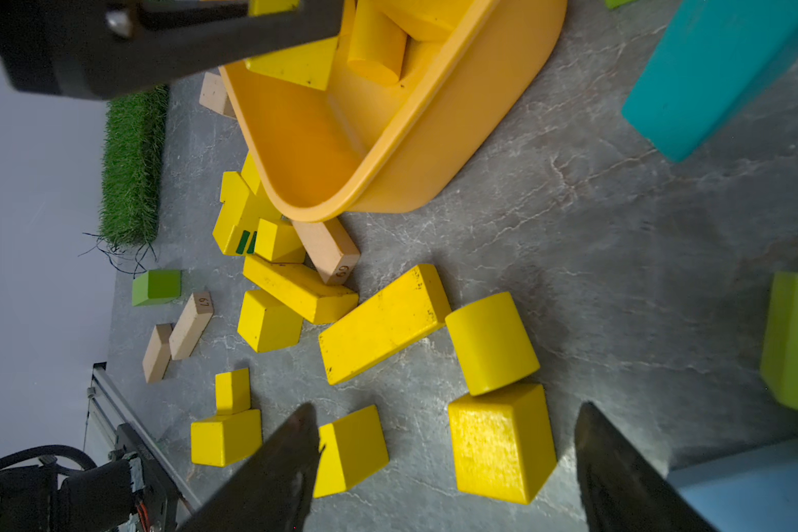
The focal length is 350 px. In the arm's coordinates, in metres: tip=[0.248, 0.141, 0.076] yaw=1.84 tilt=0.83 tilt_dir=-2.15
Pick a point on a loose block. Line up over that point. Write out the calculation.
Loose block: at (502, 441)
Spot straight below the gripper: (507, 389)
Error right in the image ~ 0.000 m
Error up in the image ~ -0.016 m
Image right, in the arm's axes = (cos(yaw), sin(yaw)) = (cos(1.84), sin(1.84)) = (-0.266, 0.964)
Image up, in the arm's axes = (-sin(yaw), cos(yaw)) = (-0.964, -0.266)
Move = error right * image right + error up * image up = 0.000 * (-0.266, 0.964) + (-0.016) * (-0.964, -0.266) = (0.015, 0.004) m
Target = tip + move = (0.248, 0.141) + (0.015, 0.004) = (0.263, 0.145) m
Length of the move = sqrt(0.015**2 + 0.004**2) = 0.016 m
Lined up to begin with (within 0.02 m)? 0.016 < 0.02, so yes
